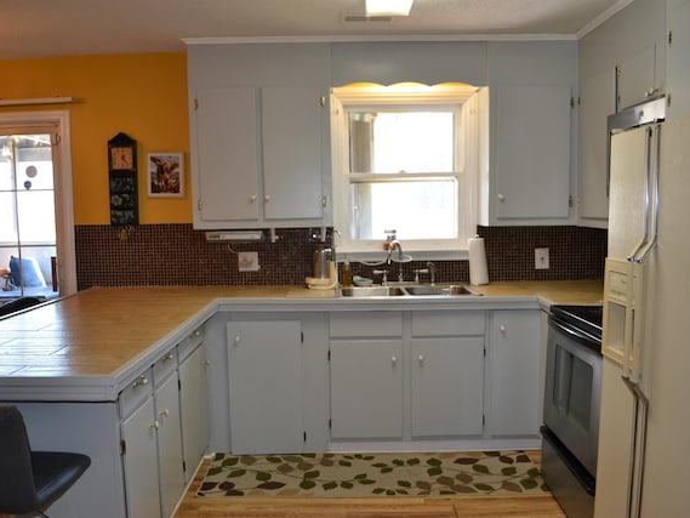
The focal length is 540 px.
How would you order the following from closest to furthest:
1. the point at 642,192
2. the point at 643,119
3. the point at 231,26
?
the point at 642,192 < the point at 643,119 < the point at 231,26

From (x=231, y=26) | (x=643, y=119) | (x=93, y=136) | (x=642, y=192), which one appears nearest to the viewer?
(x=642, y=192)

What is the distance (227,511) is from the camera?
248 cm

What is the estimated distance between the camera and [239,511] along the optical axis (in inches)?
97.9

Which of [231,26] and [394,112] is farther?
[394,112]

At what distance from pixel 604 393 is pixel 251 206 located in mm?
2031

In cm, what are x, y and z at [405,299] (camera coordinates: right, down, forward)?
(33, 22, 293)

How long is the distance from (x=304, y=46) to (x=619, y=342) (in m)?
2.23

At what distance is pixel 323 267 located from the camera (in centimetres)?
323

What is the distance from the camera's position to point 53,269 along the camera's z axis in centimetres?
352

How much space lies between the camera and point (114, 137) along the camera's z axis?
3399 mm

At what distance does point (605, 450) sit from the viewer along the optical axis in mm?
1967

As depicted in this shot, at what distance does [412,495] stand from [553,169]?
196 centimetres

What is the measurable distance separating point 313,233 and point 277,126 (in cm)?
72

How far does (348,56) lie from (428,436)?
2.19 m

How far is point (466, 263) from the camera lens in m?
3.51

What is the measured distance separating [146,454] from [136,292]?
1.47 m

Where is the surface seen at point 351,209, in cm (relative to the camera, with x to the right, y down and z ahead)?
(4, -33, 355)

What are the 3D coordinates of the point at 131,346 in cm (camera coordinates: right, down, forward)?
(-79, 32, 200)

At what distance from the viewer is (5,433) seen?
1.39 m

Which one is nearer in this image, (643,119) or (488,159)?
(643,119)

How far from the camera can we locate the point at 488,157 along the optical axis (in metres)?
3.19

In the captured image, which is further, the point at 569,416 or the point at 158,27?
the point at 158,27
